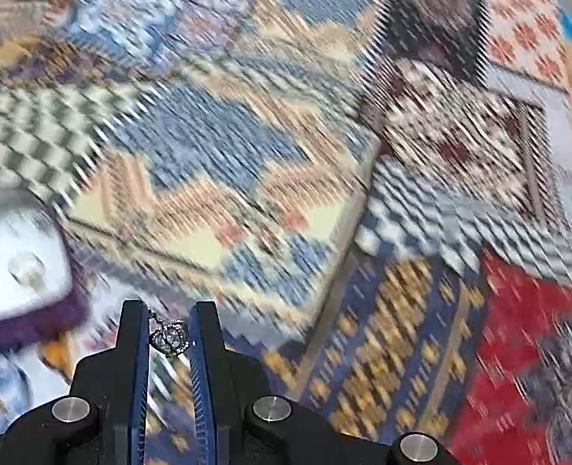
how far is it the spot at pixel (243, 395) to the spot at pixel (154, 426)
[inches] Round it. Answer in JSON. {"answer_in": 6}
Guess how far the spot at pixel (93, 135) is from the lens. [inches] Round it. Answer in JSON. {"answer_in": 12}
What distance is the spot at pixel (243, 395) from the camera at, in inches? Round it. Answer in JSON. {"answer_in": 3}
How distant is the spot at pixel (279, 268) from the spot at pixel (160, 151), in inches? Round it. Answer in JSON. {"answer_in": 4}
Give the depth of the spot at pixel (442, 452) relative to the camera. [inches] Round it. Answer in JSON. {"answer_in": 3}
